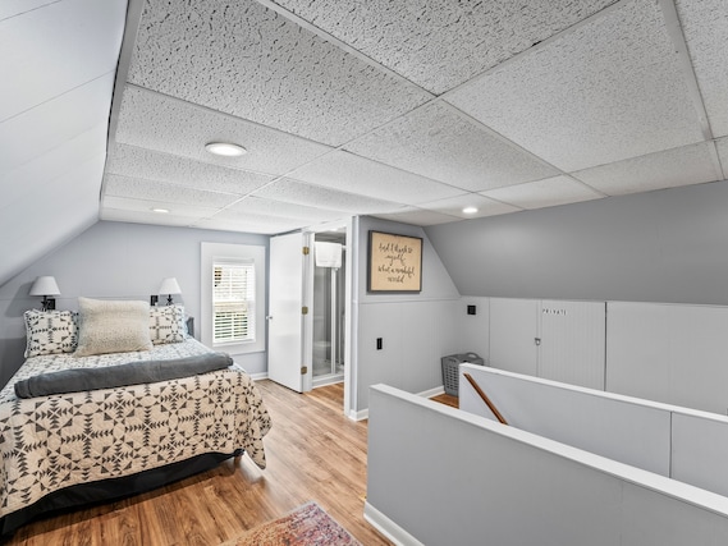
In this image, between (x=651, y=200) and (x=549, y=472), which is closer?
(x=549, y=472)

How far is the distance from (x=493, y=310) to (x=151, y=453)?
3.72 meters

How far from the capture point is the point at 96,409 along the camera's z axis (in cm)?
210

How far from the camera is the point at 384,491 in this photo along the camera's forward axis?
2.01 m

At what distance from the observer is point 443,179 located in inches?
91.8

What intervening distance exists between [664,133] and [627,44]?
0.84m

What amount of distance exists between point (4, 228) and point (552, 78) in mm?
2573

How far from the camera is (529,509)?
4.49 feet

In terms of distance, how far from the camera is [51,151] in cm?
133

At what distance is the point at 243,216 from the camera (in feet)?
12.2

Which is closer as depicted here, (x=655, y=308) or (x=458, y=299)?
(x=655, y=308)

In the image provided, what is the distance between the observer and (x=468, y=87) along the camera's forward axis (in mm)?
1233

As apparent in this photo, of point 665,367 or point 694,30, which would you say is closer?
point 694,30

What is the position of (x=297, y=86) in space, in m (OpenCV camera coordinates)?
(-0.23, -0.65, 1.22)

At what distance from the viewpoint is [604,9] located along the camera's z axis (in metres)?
0.88

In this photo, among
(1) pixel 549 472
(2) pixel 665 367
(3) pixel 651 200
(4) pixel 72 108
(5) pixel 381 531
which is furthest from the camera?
(2) pixel 665 367

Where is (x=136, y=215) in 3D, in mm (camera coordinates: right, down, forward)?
(-2356, -595, 3584)

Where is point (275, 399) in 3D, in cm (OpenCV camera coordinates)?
(-108, 154, 424)

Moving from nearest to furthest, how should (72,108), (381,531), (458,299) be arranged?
(72,108) < (381,531) < (458,299)

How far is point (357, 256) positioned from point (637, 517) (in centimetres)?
288

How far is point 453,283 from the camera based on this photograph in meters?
4.65

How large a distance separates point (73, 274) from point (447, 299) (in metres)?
4.30

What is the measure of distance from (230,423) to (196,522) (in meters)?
0.61
